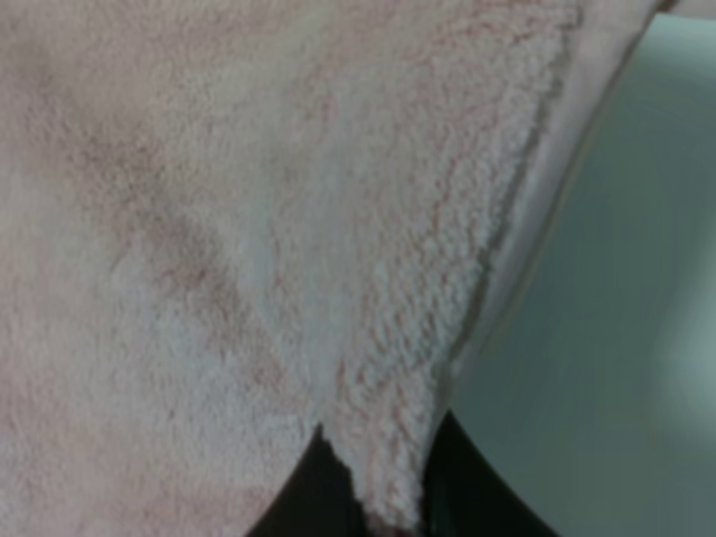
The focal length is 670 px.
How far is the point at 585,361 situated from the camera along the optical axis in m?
0.189

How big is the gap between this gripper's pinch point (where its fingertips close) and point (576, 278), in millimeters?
94

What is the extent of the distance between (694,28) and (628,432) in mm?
109

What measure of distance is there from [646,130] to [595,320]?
0.173 ft

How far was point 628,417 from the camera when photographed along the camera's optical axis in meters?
0.187

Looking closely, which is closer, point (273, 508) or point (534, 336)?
point (273, 508)

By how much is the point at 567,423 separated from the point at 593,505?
0.023m

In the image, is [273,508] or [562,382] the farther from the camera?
[562,382]

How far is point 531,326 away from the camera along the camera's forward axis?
0.191 metres

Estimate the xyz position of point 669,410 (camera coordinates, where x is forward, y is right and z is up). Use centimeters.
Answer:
(18.5, 8.5, -3.7)

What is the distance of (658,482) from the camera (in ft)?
0.610

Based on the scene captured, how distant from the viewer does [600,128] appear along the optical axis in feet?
0.605

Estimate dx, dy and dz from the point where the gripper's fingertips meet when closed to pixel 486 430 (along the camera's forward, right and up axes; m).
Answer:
(0.074, 0.033, -0.015)

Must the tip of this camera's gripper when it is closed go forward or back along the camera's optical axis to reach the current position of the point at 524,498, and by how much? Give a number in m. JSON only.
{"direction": "back", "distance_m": 0.036}

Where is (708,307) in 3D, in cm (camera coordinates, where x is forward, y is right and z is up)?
(18.2, 9.4, -0.9)

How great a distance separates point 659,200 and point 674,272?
0.065ft

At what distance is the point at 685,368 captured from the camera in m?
0.184

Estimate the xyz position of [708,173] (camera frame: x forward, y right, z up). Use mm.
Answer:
(180, 93, 26)

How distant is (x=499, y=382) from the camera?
0.193m

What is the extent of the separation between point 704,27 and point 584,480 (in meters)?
0.126

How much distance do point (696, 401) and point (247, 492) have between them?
124mm

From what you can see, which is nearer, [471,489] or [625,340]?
[471,489]

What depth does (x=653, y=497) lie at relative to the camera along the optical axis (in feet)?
0.610

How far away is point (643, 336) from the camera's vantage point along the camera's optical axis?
186 mm
